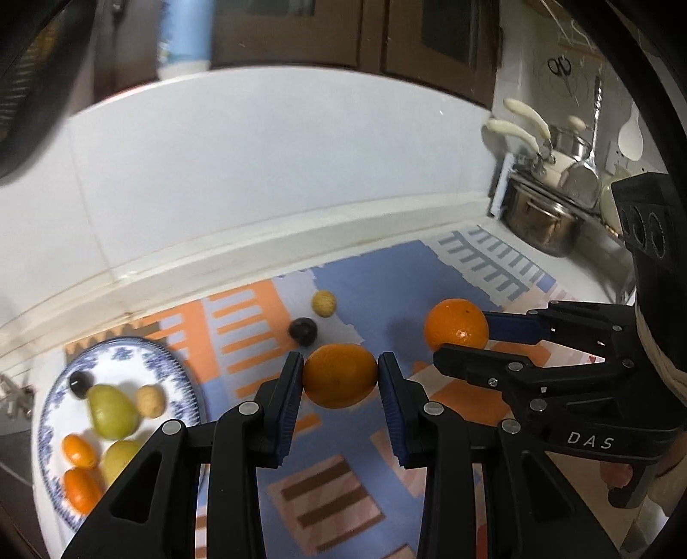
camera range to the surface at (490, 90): 16.3in
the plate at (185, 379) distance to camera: 7.4in
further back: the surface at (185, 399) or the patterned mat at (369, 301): the patterned mat at (369, 301)
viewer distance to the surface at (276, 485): 5.7in
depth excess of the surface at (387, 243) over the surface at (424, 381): 6.7in
